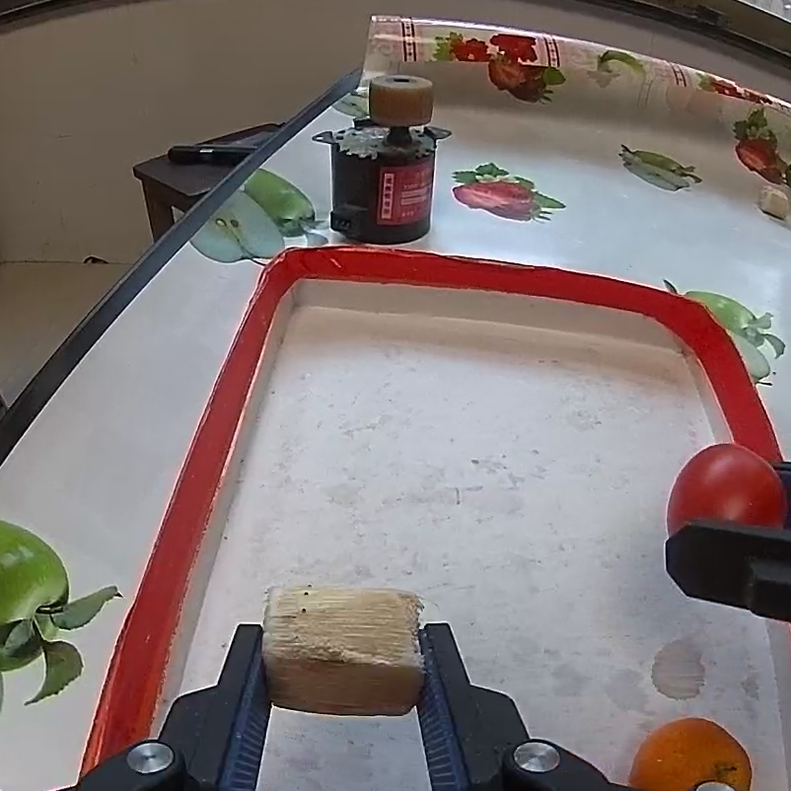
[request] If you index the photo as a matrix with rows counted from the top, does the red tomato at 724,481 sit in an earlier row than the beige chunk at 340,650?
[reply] yes
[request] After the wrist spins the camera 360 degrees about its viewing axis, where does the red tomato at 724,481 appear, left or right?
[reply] right
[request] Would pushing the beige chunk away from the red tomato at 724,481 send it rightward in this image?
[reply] no
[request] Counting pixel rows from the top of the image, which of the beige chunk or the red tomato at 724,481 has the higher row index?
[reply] the beige chunk
